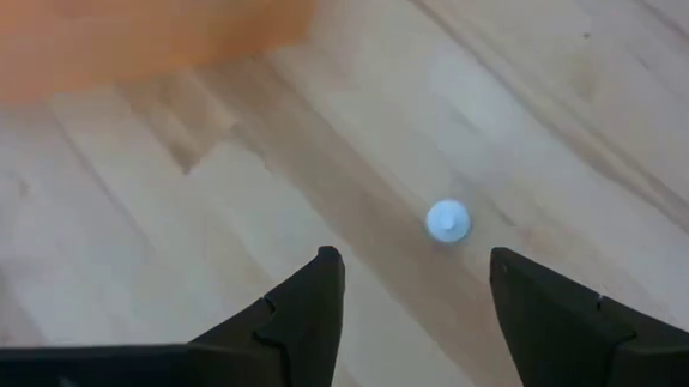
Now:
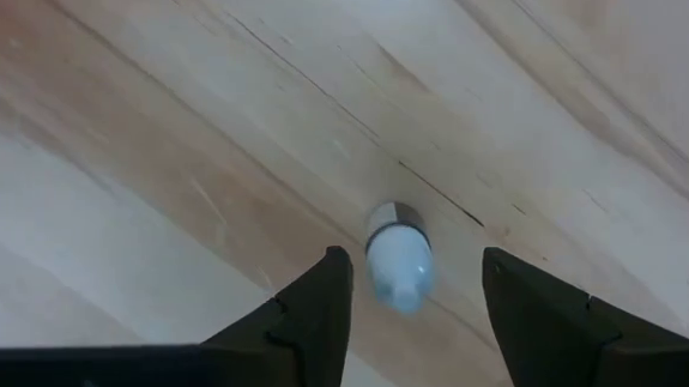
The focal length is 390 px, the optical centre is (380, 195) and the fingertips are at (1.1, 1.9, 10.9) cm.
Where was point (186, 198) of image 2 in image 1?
[322, 190]
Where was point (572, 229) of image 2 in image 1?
[581, 237]
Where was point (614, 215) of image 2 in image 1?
[614, 229]
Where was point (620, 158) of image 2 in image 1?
[617, 188]
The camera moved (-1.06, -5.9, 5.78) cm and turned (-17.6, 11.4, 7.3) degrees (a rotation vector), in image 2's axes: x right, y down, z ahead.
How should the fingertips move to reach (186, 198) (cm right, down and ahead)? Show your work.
In image 1: (322, 190)
Lens distortion: small
Corrected for the turn = (322, 190) rotated by (17.6, -11.4, -7.3) degrees = (225, 76)
Parallax in y = 76 − 198 = -122 px
Pixels from centre = 76 − 195 = -119 px
Depth = (focal length × move down − pixels from centre × move ahead) ÷ parallax = (390 × (-5.9) − (-119) × 5.78) ÷ (-122) = (-2301 − (-687.82)) ÷ (-122) = -1613.18 ÷ (-122) = 13.2 cm
Right of the camera = (x − centre x) × depth ÷ focal length = (186 − 380) × 13.2 ÷ 390 = -6.6 cm
Down from the camera = (y − centre y) × depth ÷ focal length = (198 − 195) × 13.2 ÷ 390 = 0.1 cm
From the fingertips = (right, down, depth) − fingertips = (-6.6, 0.1, 13.2) − (1.1, 1.9, 10.9) = (-7.7, -1.8, 2.3) cm
Between the fingers? no
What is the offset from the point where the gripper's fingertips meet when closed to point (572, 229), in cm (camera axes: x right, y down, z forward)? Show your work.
In image 1: (581, 237)
Lens distortion: small
Corrected for the turn = (581, 237) rotated by (17.6, -11.4, -7.3) degrees = (490, 97)
Parallax in y = 97 − 229 = -132 px
Pixels from centre = 97 − 195 = -98 px
Depth = (focal length × move down − pixels from centre × move ahead) ÷ parallax = (390 × (-5.9) − (-98) × 5.78) ÷ (-132) = (-2301 − (-566.44)) ÷ (-132) = -1734.56 ÷ (-132) = 13.1 cm
Right of the camera = (x − centre x) × depth ÷ focal length = (572 − 380) × 13.1 ÷ 390 = 6.4 cm
Down from the camera = (y − centre y) × depth ÷ focal length = (229 − 195) × 13.1 ÷ 390 = 1.1 cm
From the fingertips = (right, down, depth) − fingertips = (6.4, 1.1, 13.1) − (1.1, 1.9, 10.9) = (5.3, -0.8, 2.2) cm
Between the fingers? no
